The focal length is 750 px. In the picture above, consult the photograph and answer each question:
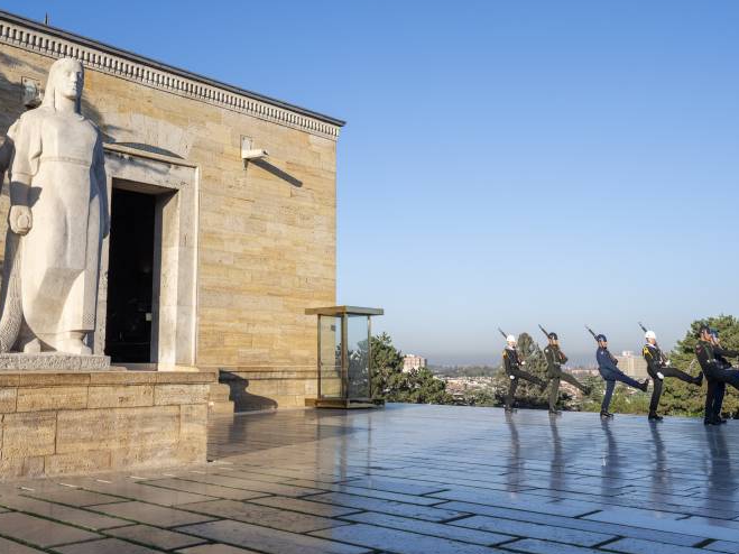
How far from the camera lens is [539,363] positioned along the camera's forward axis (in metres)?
44.8

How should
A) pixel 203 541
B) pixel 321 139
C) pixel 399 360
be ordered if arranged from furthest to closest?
pixel 399 360, pixel 321 139, pixel 203 541

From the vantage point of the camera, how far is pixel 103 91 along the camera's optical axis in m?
14.0

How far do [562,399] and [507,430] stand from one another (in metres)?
23.2

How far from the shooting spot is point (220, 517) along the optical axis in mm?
4509

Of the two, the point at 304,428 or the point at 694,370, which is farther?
the point at 694,370

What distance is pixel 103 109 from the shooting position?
13918 millimetres

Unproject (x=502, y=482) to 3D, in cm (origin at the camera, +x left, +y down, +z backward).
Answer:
(-105, 164, -615)

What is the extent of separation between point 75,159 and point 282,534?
4.02 m

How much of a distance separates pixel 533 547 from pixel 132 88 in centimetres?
1292

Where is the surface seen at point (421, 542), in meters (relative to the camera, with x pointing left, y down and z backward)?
(-0.26, 1.37, -3.98)

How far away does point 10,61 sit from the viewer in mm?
12490

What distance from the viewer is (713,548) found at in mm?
4033

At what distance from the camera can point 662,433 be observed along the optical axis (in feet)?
37.3

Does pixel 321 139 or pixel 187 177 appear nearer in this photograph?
pixel 187 177

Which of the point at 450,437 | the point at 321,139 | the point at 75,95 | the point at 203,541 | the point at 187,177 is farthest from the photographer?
the point at 321,139

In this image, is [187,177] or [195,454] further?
[187,177]

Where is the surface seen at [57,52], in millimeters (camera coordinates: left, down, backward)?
(5645, -4070, -13203)

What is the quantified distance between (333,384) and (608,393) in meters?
5.89

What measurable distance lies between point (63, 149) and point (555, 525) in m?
4.93

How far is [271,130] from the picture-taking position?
1734 centimetres

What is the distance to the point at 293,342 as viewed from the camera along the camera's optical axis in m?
17.1

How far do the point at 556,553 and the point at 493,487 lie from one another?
2088 mm
